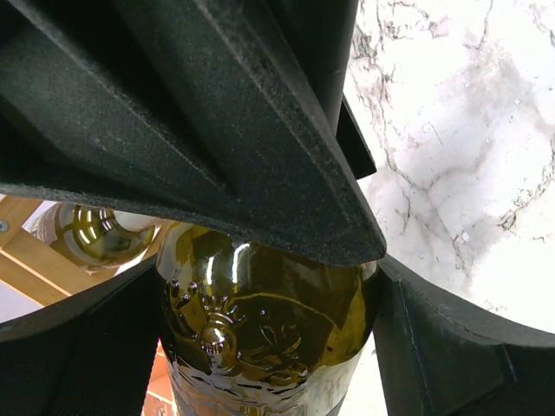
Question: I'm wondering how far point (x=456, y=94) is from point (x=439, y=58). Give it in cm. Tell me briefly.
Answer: approx 2.9 cm

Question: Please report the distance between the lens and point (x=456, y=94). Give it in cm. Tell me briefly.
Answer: Estimated at 25.6 cm.

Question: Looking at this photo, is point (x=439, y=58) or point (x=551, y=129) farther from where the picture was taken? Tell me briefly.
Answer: The farther one is point (x=439, y=58).

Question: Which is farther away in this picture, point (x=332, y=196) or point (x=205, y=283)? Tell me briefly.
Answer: point (x=205, y=283)

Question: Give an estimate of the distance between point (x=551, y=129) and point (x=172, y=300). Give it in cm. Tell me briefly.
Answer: ~23.7 cm

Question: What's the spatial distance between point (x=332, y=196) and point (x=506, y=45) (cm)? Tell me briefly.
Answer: I get 23.1 cm.

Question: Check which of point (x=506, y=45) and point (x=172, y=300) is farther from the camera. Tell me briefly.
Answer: Farther: point (x=506, y=45)

